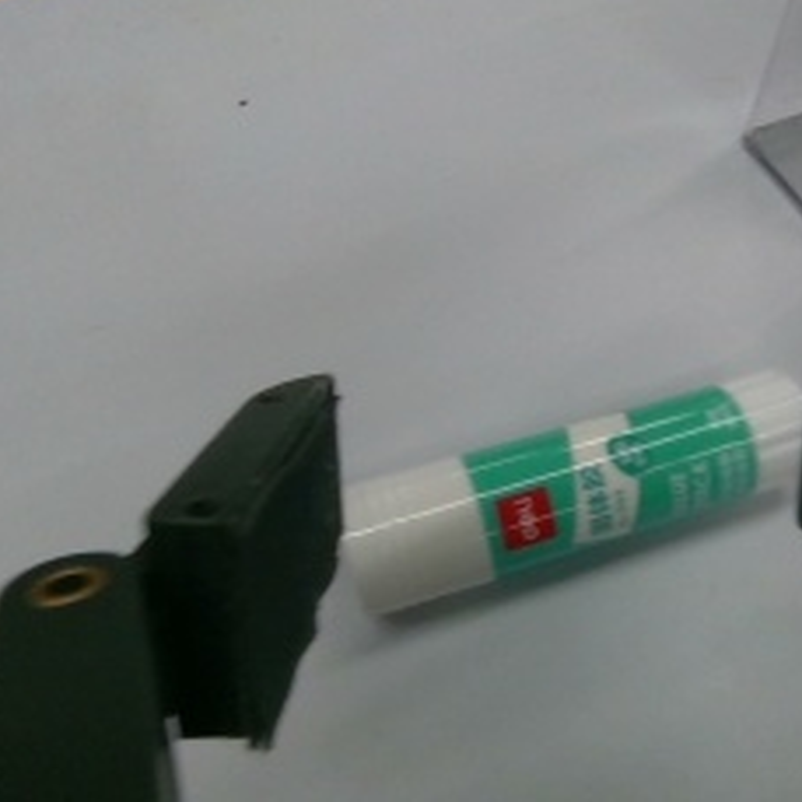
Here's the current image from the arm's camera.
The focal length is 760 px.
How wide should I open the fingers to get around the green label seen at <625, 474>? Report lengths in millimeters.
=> 22 mm
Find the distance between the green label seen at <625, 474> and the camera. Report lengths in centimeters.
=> 14.8 cm
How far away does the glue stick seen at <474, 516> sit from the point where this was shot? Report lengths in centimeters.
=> 14.3 cm
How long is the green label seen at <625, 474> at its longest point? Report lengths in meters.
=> 0.056 m
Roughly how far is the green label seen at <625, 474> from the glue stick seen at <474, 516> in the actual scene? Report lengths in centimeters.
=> 3.0 cm
